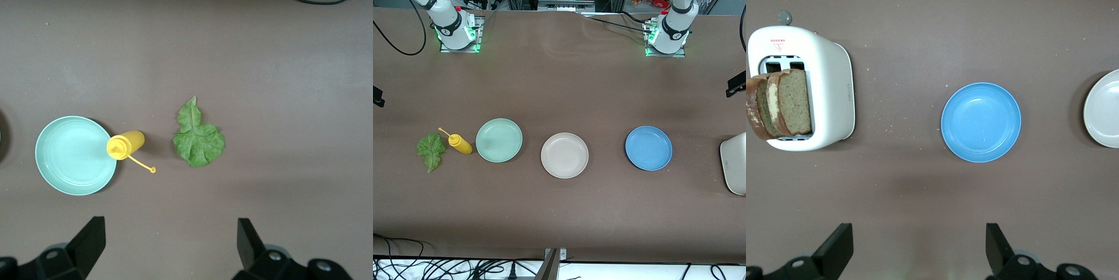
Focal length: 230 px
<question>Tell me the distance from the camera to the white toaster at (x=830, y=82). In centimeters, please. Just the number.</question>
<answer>42.7</answer>
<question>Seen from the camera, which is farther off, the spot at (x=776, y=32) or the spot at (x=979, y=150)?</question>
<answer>spot at (x=979, y=150)</answer>
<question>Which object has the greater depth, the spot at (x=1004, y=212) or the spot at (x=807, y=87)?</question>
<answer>spot at (x=1004, y=212)</answer>
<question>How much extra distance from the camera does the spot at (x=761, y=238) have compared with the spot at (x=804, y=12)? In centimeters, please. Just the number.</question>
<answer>11.5</answer>
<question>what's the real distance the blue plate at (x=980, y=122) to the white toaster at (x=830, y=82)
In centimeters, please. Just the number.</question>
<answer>35.2</answer>
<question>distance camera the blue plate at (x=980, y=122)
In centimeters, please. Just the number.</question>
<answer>57.3</answer>
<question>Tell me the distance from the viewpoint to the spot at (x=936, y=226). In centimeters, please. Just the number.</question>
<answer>63.6</answer>
